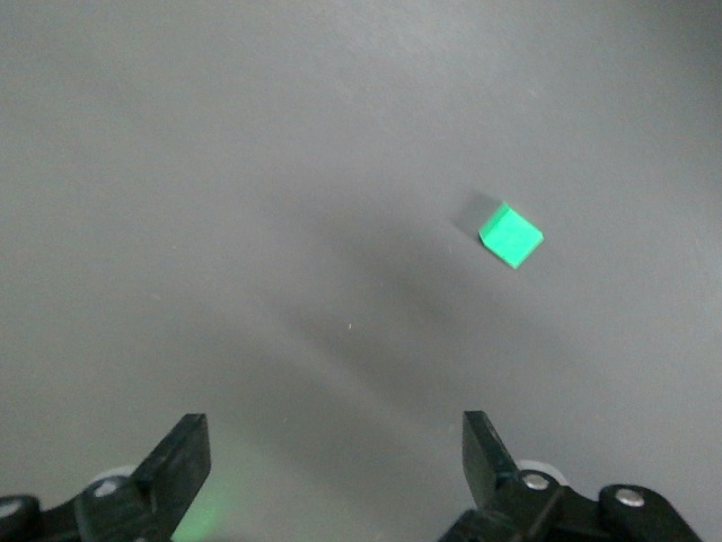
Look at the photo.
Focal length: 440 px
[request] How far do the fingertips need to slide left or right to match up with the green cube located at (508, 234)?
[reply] 136 mm to the right
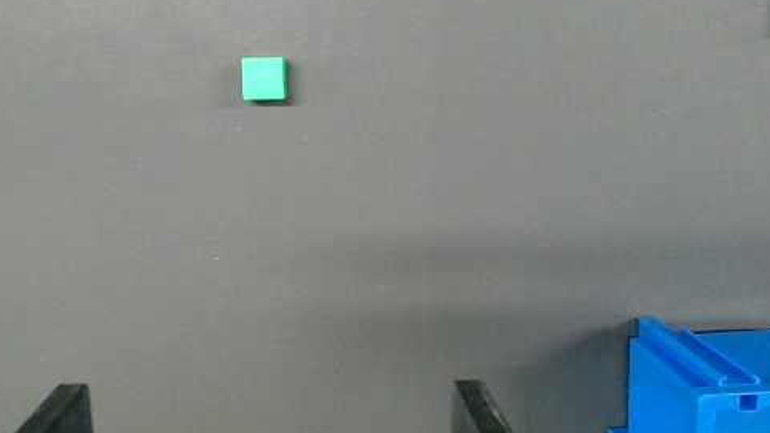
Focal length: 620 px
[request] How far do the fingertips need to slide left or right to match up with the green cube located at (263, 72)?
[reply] 33 mm to the left
